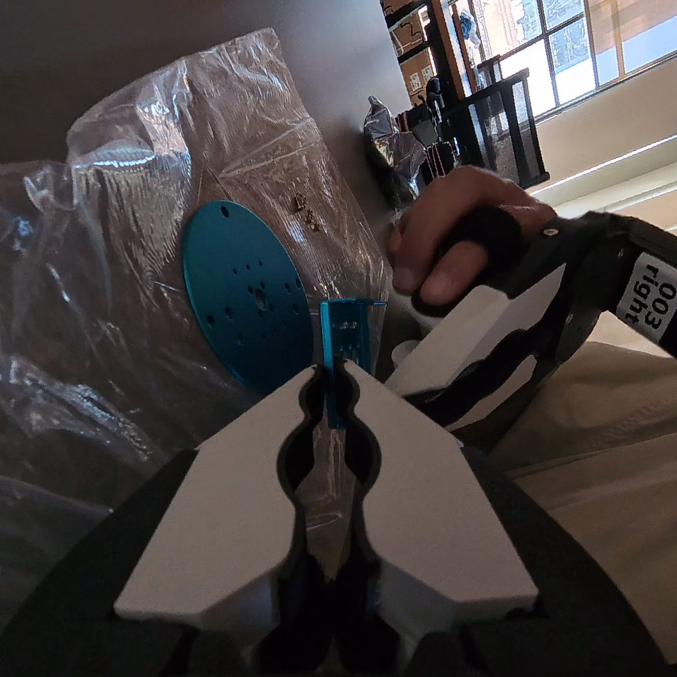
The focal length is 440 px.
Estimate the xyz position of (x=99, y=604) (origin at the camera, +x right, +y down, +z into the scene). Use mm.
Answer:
(-35, 39, 59)

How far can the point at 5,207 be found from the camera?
100 mm

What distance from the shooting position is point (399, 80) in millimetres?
623

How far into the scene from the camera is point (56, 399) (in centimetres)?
9.9

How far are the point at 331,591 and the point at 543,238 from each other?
0.568 ft

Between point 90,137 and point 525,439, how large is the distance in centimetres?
35.3

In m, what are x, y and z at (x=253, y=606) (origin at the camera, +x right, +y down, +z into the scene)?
(-0.013, 0.041, 0.061)

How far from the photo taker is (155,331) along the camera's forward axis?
5.20 inches

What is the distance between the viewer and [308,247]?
24.5cm

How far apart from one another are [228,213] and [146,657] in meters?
0.160

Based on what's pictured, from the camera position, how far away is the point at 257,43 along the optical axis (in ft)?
0.838

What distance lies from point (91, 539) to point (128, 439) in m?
0.045

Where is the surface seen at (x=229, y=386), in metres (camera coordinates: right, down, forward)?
(-0.039, 0.018, 0.154)

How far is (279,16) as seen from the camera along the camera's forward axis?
0.989ft

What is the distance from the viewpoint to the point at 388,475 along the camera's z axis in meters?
0.085

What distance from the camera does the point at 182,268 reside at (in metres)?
0.151
